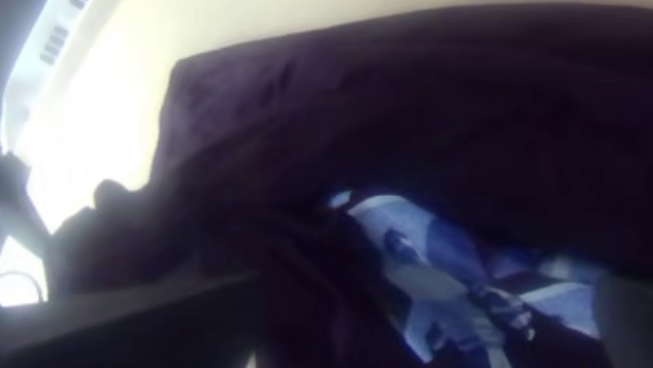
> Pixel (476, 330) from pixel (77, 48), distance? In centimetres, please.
62.2 centimetres.
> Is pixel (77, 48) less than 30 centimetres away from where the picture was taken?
No.
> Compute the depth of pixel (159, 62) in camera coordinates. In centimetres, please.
49.8 centimetres.
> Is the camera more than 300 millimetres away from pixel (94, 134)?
Yes.
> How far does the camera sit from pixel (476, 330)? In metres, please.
0.227 metres.
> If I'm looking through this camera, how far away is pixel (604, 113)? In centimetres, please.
21.0 centimetres.
